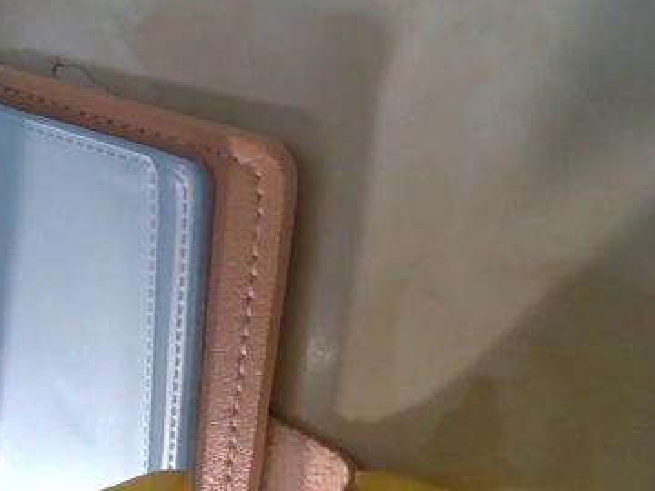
Input: Please tell me the depth of the spot at pixel (235, 270) as seen from the camera. Use a full sentence.
Output: Looking through the camera, the spot at pixel (235, 270) is about 0.096 metres away.
Input: Quick one: the spot at pixel (142, 370) nearer the lens than the spot at pixel (612, 477)? Write 1 for yes and 0 for no.
Output: 0
Input: What distance separates the spot at pixel (82, 166) from the camera? Use a full sentence.
Output: Looking through the camera, the spot at pixel (82, 166) is about 0.101 metres away.
Input: Find the depth of the spot at pixel (262, 459). Use a full sentence.
Output: The distance from the camera to the spot at pixel (262, 459) is 0.105 metres.
Input: What's the depth to the spot at pixel (410, 50)? Use a full sentence.
Output: Along the camera's viewing axis, the spot at pixel (410, 50) is 0.081 metres out.
Input: From where this photo was taken, how far away is the spot at pixel (290, 273)? Use a full sentence.
Output: The distance between the camera and the spot at pixel (290, 273) comes out to 0.097 metres.
